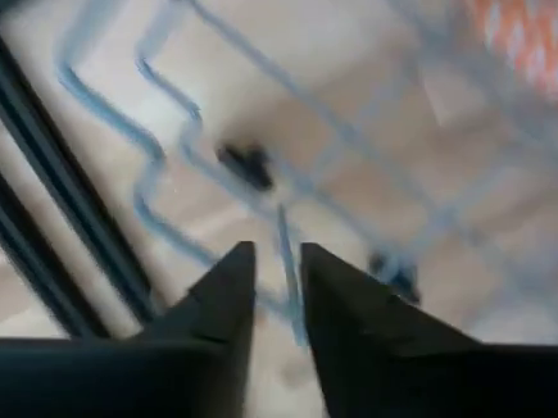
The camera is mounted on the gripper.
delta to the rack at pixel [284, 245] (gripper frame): Right 21 millimeters / down 84 millimeters / forward 172 millimeters.
